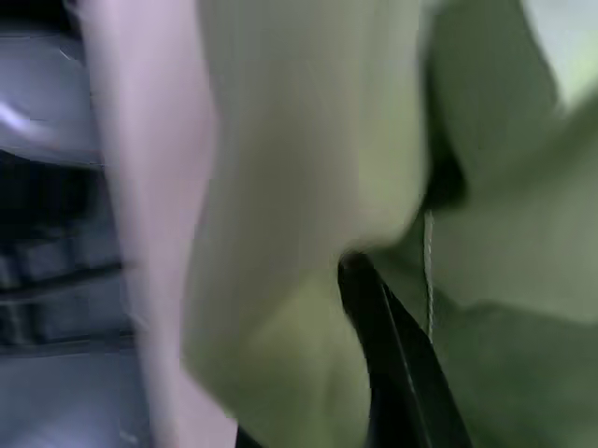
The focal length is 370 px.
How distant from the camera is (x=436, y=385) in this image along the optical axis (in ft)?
0.201
